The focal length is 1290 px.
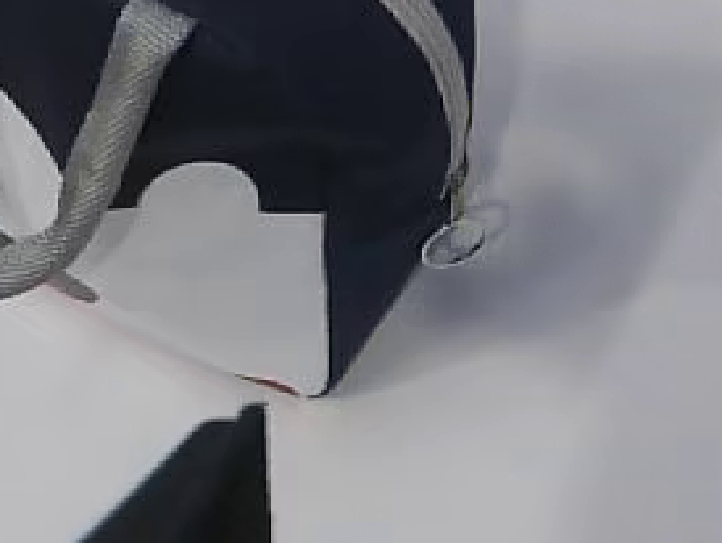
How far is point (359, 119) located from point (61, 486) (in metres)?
0.212

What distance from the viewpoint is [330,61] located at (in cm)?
38.5

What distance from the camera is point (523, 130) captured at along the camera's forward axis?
0.619 metres

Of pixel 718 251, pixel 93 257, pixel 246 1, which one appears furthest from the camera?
pixel 718 251

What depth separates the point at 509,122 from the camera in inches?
24.46

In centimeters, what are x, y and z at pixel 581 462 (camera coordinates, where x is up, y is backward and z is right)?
(-8.0, -53.5, 9.2)

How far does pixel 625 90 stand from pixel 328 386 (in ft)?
0.735

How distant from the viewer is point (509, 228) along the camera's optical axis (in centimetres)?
59.1

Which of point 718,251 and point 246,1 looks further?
point 718,251

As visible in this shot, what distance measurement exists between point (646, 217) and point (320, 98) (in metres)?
0.259

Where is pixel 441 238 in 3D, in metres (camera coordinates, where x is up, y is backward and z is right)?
(0.013, -0.503, 0.031)

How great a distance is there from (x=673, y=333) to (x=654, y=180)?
8.3 cm

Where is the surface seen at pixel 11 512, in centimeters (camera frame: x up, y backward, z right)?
(-9.1, -51.7, -13.1)

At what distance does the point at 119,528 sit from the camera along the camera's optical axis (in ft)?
0.321

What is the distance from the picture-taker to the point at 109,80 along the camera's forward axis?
0.380 m

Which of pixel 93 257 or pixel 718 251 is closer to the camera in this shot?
pixel 93 257

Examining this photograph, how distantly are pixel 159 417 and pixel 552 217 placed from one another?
197 mm

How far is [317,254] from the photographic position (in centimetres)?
46.3

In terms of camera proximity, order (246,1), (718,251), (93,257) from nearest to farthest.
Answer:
(246,1) < (93,257) < (718,251)

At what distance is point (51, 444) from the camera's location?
53.1 cm

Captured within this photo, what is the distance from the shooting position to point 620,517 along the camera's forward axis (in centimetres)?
52.3

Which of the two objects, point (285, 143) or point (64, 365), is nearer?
point (285, 143)

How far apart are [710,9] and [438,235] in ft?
0.853
